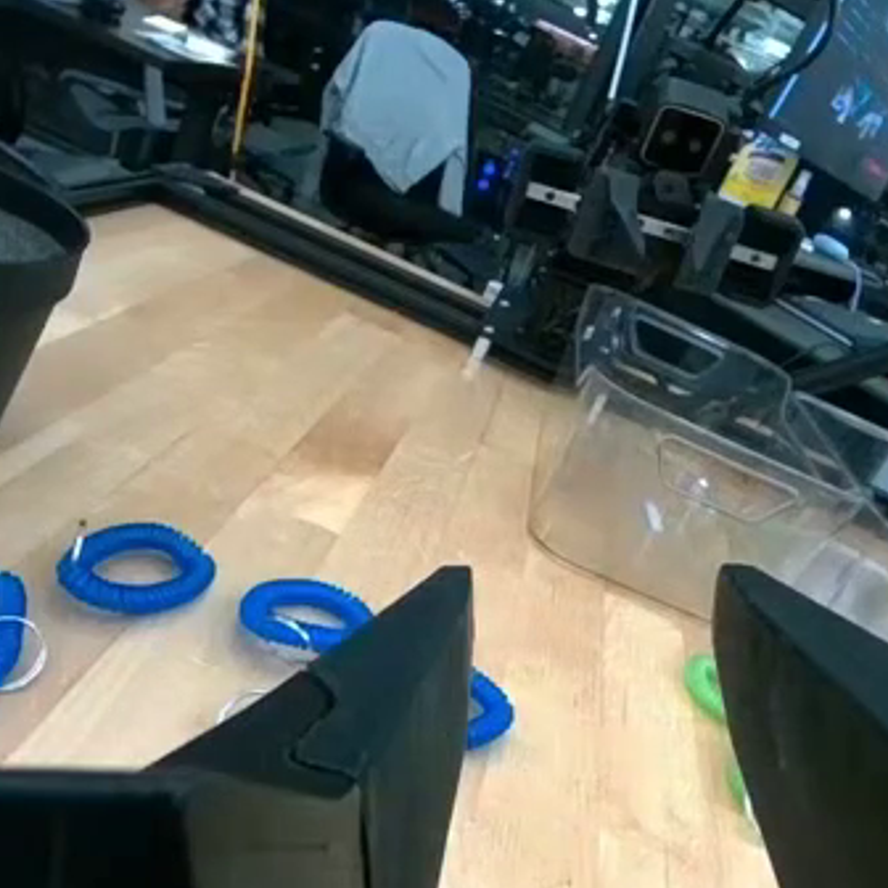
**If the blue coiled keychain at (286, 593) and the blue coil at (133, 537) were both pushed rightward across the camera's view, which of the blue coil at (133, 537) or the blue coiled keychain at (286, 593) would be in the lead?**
The blue coiled keychain

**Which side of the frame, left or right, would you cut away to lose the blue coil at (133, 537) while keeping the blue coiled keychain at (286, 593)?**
Left

